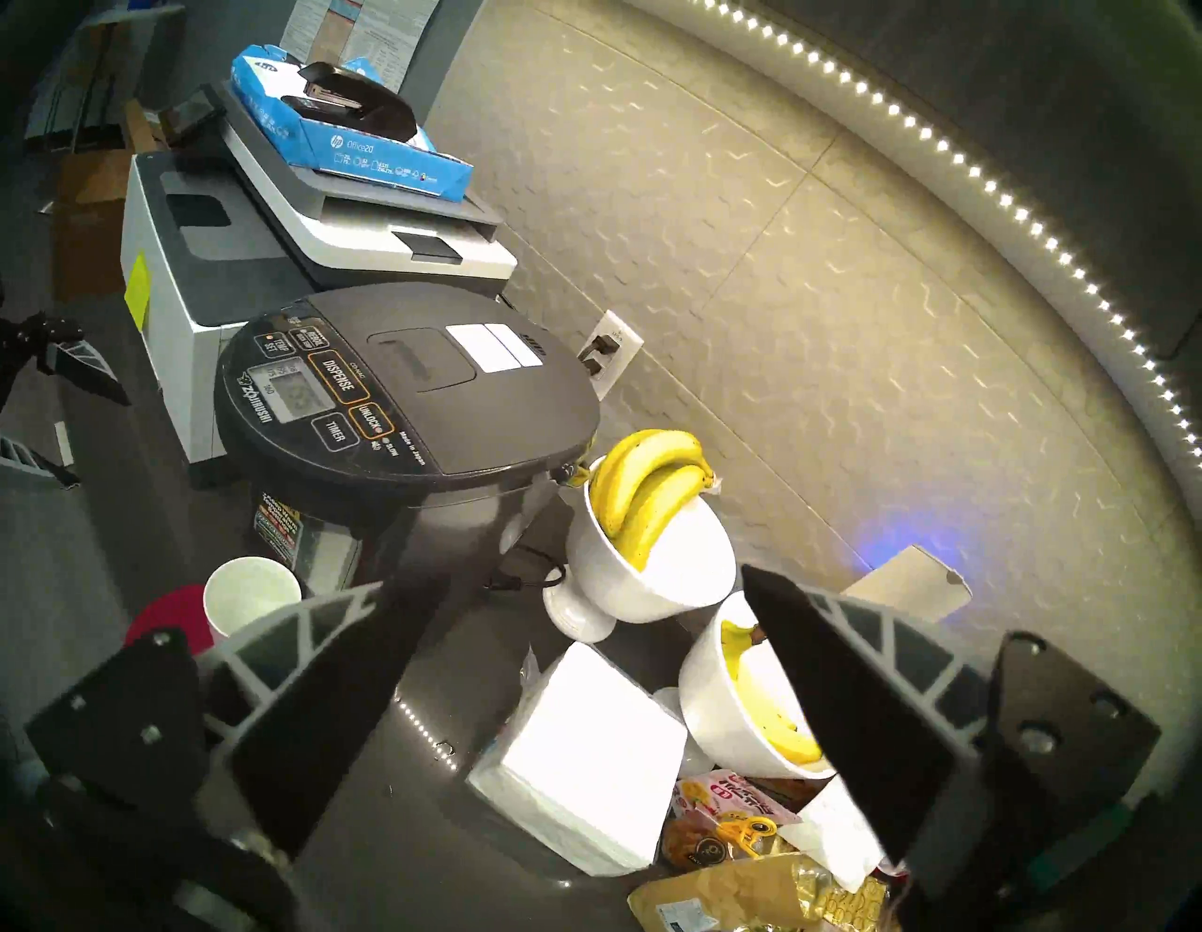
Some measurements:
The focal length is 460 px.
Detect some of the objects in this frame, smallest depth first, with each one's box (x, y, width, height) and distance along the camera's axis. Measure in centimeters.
1. white cup: [203, 556, 99, 87], 36.2 cm
2. blue cardboard box: [231, 46, 241, 155], 41.0 cm
3. white napkin stack: [468, 643, 219, 233], 41.2 cm
4. black stapler: [281, 62, 136, 80], 41.7 cm
5. white printer: [121, 88, 395, 397], 42.9 cm
6. pink snack package: [661, 770, 139, 100], 44.7 cm
7. yellow banana: [736, 676, 86, 88], 45.1 cm
8. white cup: [678, 590, 157, 190], 45.8 cm
9. yellow banana: [720, 620, 33, 63], 47.1 cm
10. yellow banana: [614, 464, 92, 108], 52.8 cm
11. yellow banana: [589, 429, 71, 94], 54.5 cm
12. yellow banana: [594, 430, 120, 110], 55.6 cm
13. white cup: [566, 482, 170, 141], 58.9 cm

